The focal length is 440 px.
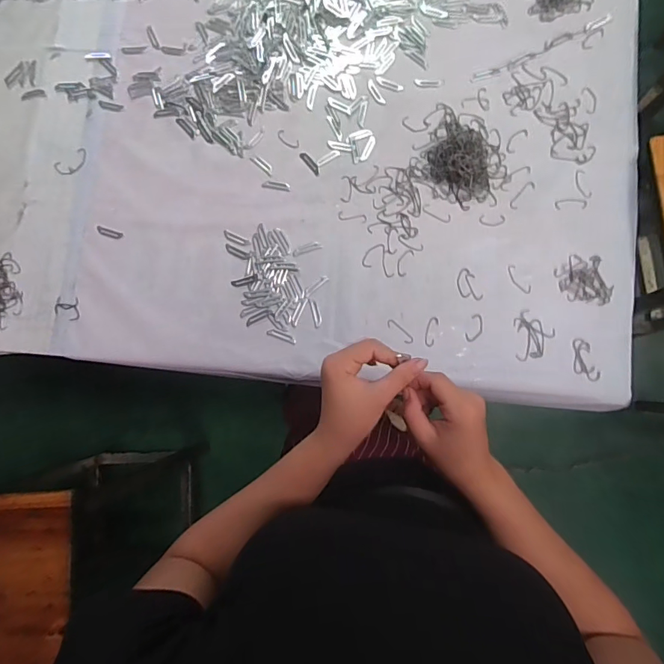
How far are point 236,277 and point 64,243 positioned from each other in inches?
10.11

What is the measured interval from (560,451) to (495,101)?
124.4 centimetres

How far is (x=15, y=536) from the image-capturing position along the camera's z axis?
755 millimetres

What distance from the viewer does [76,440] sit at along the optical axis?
4.462 feet

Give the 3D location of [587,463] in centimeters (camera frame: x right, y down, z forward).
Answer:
(85.1, 43.8, 146.0)

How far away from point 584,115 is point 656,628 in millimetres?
1732

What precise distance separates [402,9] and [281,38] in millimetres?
183

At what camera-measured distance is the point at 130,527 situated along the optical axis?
121.5 centimetres

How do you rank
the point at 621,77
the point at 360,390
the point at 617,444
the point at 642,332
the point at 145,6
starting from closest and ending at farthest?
the point at 360,390 → the point at 621,77 → the point at 145,6 → the point at 642,332 → the point at 617,444

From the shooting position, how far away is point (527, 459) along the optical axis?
4.903 feet

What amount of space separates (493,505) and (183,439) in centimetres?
130.3

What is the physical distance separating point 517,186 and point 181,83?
1.657 ft

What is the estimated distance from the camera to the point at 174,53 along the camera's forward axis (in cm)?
65.8

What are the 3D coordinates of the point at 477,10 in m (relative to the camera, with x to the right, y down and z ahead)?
(0.212, -0.467, 0.636)

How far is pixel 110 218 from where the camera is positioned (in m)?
0.626

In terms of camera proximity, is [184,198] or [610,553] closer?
[184,198]

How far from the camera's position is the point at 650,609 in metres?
1.468

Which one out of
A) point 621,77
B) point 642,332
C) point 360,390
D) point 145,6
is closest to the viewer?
point 360,390

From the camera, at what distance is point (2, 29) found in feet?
2.262

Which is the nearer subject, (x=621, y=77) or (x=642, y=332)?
(x=621, y=77)

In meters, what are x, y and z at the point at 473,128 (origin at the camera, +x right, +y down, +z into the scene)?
(0.198, -0.284, 0.611)

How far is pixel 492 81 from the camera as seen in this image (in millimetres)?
617

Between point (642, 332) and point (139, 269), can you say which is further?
point (642, 332)
